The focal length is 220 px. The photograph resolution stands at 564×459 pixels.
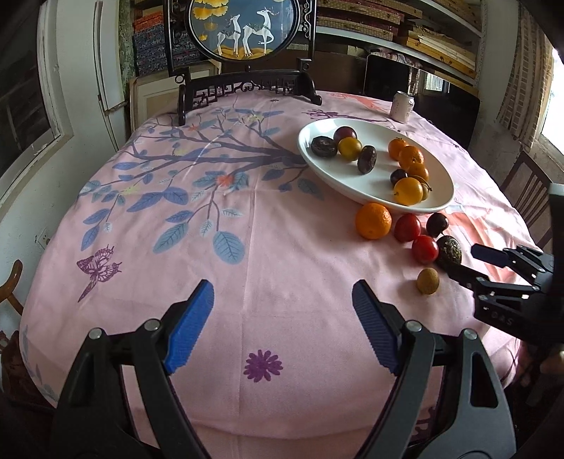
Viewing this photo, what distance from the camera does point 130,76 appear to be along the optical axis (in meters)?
0.95

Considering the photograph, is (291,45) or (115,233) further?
(291,45)

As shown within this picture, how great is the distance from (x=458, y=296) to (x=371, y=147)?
0.709ft

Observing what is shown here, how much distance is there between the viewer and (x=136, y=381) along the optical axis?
0.338 feet

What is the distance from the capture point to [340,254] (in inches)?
7.97

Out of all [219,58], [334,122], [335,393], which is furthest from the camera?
[219,58]

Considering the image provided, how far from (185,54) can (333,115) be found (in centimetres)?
122.9

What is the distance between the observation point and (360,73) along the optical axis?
985 millimetres

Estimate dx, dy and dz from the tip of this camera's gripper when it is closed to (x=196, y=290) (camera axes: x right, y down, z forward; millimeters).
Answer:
(-43, -1, -31)

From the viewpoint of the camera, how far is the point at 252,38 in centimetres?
39.8

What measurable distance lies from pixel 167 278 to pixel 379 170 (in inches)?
12.36

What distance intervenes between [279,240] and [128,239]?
169mm

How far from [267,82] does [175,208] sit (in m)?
0.47

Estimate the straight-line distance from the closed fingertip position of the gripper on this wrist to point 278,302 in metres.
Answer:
0.05

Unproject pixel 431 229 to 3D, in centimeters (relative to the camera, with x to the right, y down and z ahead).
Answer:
(17.8, 0.7, 21.4)

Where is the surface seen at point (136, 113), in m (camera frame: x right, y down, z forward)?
(-0.955, -0.728, 1.053)

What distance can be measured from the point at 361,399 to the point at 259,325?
3.84 inches

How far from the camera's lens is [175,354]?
6.1 cm

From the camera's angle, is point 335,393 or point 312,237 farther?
point 312,237

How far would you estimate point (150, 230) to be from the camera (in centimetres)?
20.9

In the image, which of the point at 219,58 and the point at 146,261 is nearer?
the point at 146,261

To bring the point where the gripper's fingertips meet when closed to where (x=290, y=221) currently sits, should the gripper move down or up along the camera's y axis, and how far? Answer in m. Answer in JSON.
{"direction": "up", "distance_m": 0.038}

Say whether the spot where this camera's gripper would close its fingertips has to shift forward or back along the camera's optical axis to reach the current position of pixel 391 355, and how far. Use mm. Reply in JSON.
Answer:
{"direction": "back", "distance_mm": 68}

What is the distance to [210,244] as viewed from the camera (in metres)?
0.20

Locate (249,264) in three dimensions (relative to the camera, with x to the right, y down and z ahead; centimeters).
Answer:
(-2.9, 3.6, 18.9)

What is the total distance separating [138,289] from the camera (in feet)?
0.52

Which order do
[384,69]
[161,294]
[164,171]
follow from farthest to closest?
[384,69] > [164,171] > [161,294]
